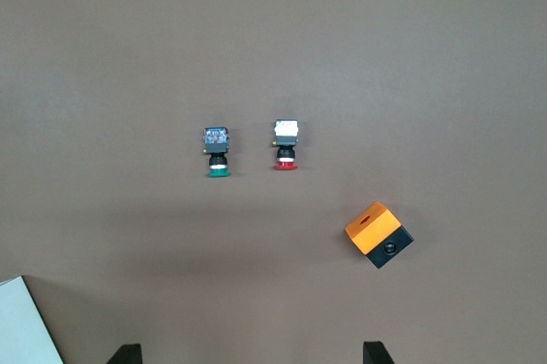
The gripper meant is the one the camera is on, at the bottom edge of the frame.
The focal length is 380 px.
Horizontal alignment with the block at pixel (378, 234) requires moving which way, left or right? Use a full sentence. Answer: Relative to my fingers, the block at pixel (378, 234) is on my right.
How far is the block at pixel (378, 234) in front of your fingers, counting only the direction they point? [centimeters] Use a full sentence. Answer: Along the tool axis, the block at pixel (378, 234) sits beyond the tool tip by 40.1 centimeters.
